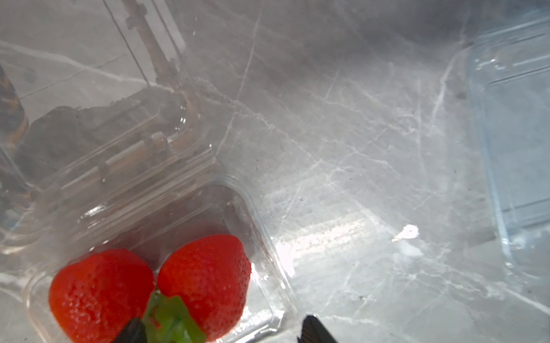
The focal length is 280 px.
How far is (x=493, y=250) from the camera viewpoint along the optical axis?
0.17 m

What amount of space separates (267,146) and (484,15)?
4.57 inches

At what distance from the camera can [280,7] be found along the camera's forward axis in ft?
0.42

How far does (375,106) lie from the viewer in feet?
0.47

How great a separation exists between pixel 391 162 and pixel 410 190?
1.7cm

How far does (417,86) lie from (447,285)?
0.10 meters

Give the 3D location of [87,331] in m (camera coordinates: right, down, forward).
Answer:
(-0.071, 0.057, 0.094)

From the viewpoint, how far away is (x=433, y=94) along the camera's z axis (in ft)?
0.49

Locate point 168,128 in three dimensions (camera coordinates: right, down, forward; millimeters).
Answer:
(-50, -19, 123)

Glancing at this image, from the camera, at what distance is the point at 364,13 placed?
13.7cm

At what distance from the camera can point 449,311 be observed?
0.17m

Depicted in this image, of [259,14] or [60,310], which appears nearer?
[60,310]

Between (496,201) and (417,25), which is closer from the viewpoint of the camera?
(417,25)

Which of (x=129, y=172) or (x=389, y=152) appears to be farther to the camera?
(x=389, y=152)

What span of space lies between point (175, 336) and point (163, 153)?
7.2 centimetres

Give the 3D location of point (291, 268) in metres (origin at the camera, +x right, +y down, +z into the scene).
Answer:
(0.007, 0.046, 0.144)

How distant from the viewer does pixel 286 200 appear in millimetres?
140

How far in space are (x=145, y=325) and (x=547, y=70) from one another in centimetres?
21.2

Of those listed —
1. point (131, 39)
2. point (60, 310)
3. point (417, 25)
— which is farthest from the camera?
point (417, 25)

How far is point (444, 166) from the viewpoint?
155mm

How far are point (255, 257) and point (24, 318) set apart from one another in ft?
0.39

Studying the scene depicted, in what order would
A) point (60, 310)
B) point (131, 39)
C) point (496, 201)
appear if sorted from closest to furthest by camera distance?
point (60, 310) < point (131, 39) < point (496, 201)

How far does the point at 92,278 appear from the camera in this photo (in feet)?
0.32
